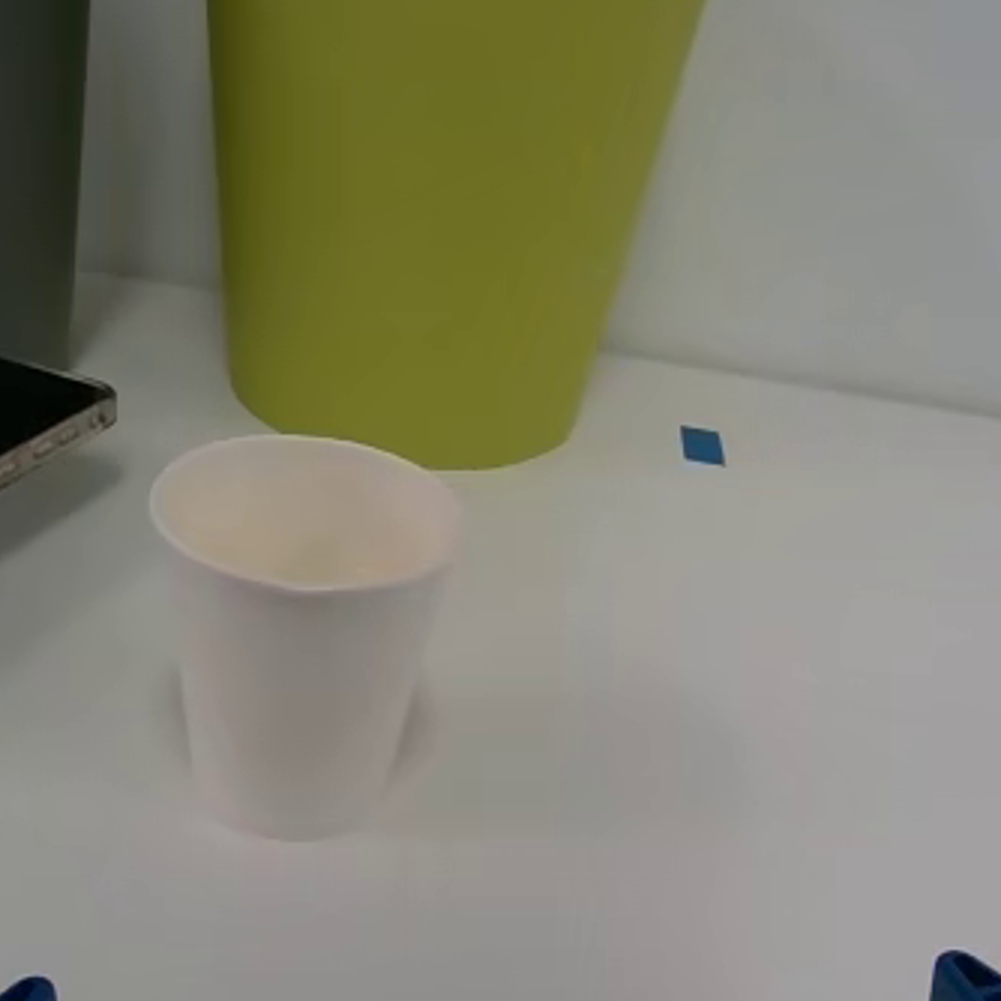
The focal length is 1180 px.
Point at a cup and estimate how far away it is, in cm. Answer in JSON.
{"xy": [304, 630], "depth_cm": 25.1}
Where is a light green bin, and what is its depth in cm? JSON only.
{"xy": [442, 118], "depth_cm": 39.3}
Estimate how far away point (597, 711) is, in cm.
36.4
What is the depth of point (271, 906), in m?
0.28
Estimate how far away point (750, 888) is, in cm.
31.1
